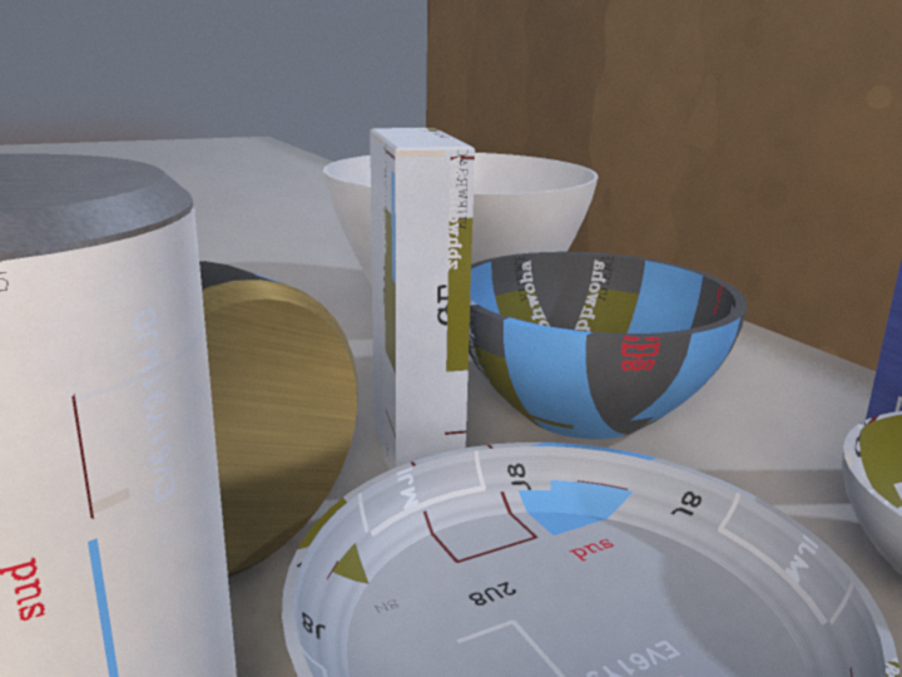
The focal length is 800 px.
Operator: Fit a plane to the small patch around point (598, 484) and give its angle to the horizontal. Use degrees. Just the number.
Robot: 52
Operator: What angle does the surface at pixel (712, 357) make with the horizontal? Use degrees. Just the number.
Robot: 74
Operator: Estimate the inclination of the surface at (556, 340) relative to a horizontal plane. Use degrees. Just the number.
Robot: 85
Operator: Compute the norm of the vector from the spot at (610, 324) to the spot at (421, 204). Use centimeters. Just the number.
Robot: 16
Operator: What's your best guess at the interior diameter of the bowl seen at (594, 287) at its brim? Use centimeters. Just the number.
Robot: 11
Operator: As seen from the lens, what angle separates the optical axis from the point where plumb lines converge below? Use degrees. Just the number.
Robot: 70
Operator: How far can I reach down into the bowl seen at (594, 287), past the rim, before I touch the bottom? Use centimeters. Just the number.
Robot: 5
